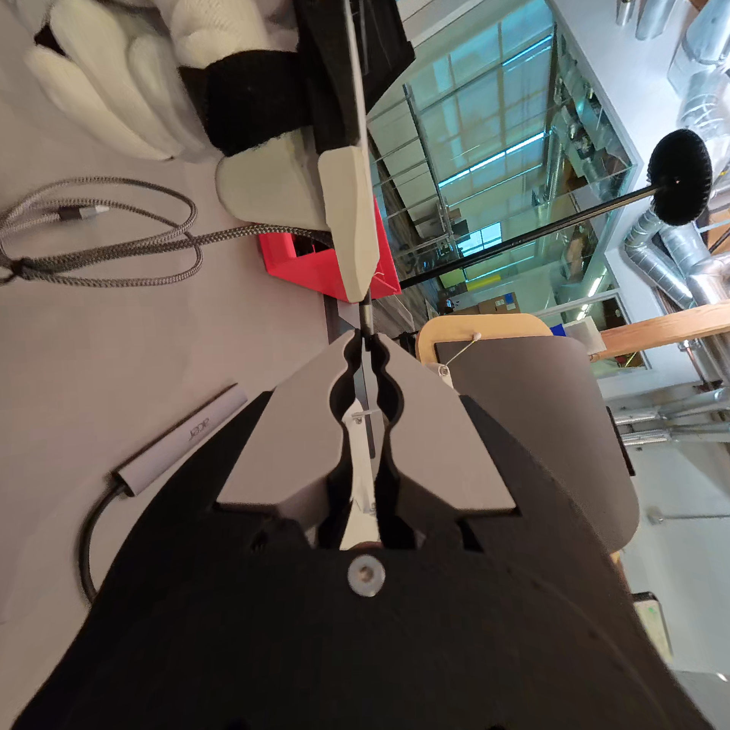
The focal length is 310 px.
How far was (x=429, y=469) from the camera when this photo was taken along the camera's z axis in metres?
0.071

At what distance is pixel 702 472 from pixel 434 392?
4.938 metres

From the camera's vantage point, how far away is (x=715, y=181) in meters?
2.529

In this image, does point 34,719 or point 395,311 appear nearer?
point 34,719

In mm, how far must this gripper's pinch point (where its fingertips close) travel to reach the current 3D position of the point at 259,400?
73

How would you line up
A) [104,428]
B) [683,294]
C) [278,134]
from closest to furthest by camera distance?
[278,134]
[104,428]
[683,294]

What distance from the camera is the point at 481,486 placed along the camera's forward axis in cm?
6.8

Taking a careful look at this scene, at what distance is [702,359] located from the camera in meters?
2.945

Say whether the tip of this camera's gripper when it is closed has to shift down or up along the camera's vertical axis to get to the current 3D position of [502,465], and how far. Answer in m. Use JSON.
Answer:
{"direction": "down", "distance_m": 0.039}

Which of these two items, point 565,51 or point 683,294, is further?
point 565,51

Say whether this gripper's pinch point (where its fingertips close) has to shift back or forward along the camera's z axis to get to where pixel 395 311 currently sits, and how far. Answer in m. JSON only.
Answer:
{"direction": "forward", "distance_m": 3.723}

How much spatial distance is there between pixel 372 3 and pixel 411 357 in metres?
1.390

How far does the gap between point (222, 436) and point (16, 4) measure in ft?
0.555

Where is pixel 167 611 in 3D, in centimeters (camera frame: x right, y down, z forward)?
(-2.9, 3.6, 4.5)

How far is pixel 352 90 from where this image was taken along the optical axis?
0.302 feet

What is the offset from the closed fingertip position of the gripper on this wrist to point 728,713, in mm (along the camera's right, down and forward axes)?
(4943, 4757, 4011)

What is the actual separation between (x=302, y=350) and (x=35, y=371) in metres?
0.273

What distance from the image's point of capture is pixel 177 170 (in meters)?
0.308

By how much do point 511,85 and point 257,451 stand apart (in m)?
6.449

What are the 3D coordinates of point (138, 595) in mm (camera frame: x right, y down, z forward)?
(-37, 38, 50)

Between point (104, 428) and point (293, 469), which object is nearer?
point (293, 469)

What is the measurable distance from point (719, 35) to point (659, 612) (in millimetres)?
3471

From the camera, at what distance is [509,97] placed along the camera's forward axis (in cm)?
467.8

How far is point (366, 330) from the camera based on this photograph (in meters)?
0.135

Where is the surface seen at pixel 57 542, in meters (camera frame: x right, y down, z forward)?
(-0.165, 0.095, 0.165)

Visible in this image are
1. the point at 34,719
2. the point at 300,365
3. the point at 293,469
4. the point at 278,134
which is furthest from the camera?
the point at 300,365

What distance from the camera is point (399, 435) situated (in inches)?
3.17
